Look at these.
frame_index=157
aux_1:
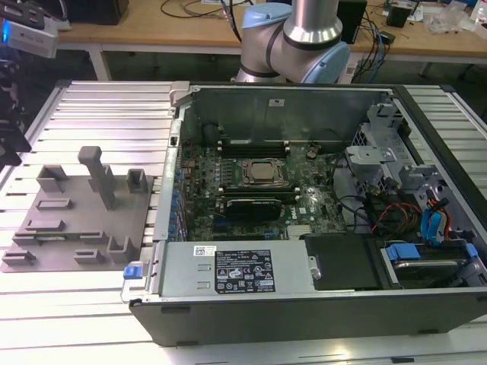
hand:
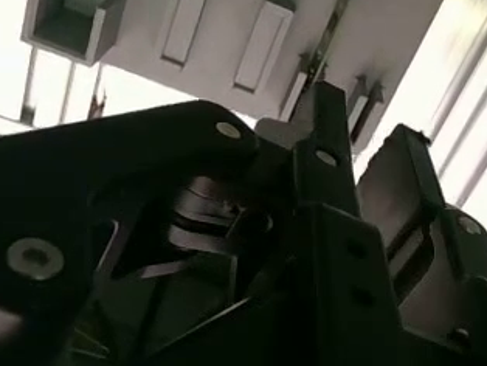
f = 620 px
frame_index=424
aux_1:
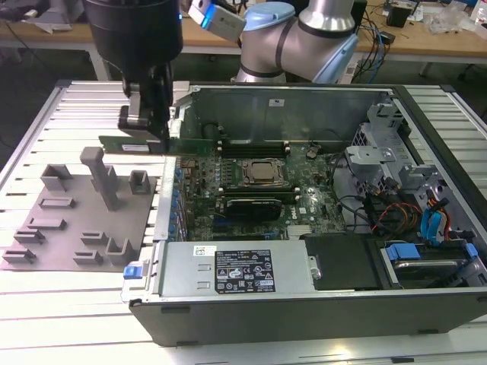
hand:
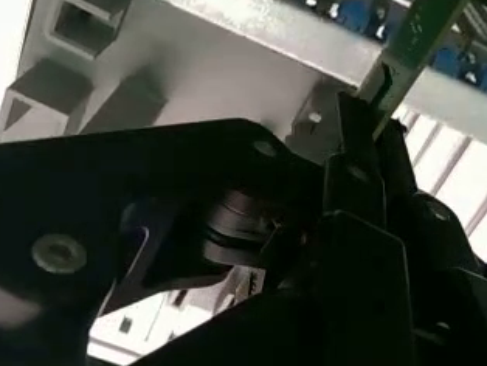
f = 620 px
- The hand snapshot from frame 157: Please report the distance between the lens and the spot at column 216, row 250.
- approximately 11.2 cm
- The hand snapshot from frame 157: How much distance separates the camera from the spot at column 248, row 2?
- approximately 33.5 cm
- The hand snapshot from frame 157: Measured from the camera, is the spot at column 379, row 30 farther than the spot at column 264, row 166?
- yes
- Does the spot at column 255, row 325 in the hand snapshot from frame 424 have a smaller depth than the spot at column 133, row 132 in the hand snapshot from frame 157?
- yes
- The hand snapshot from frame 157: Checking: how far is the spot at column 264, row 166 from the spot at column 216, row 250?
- approximately 1.8 cm
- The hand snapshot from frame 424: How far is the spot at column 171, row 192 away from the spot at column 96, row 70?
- approximately 31.4 cm
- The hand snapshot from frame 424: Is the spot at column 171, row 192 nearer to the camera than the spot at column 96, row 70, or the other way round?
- the spot at column 171, row 192
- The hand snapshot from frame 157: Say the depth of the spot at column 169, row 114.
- approximately 11.2 cm
